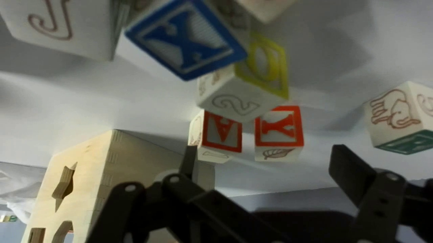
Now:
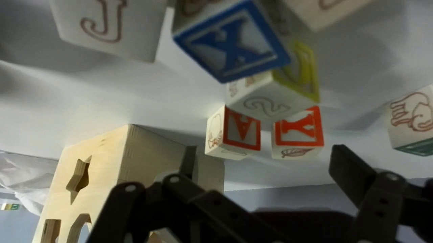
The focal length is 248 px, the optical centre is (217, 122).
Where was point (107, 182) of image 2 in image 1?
[90, 188]
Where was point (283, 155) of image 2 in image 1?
[265, 156]
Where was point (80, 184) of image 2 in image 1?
[66, 192]
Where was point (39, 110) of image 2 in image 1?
[21, 117]
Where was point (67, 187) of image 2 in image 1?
[53, 195]
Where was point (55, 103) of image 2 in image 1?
[36, 109]
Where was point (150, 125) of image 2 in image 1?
[134, 130]
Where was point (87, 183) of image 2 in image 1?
[71, 190]
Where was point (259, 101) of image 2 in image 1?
[227, 99]
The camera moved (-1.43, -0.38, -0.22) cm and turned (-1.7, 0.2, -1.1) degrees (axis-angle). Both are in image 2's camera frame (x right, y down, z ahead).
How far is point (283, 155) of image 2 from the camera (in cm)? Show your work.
In image 1: (265, 156)
Lens distortion: small
Corrected for the turn = (265, 156) rotated by (1.7, -0.2, 1.1) degrees = (263, 149)
Parallax in x = 263 - 283 = -20 px
Pixels from centre = 263 - 217 = 46 px
Depth = (focal length * move right - pixels from centre * move ahead) / parallax = (248 * (-1.43) - 46 * (-0.22)) / (-20) = (-354.64 - (-10.12)) / (-20) = -344.52 / (-20) = 17.2 cm
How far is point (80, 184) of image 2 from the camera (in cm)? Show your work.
In image 1: (66, 192)
Lens distortion: small
Corrected for the turn = (66, 192) rotated by (1.7, -0.2, 1.1) degrees = (65, 181)
Parallax in x = 65 - 80 = -15 px
Pixels from centre = 65 - 217 = -152 px
Depth = (focal length * move right - pixels from centre * move ahead) / parallax = (248 * (-1.43) - (-152) * (-0.22)) / (-15) = (-354.64 - 33.44) / (-15) = -388.08 / (-15) = 25.9 cm
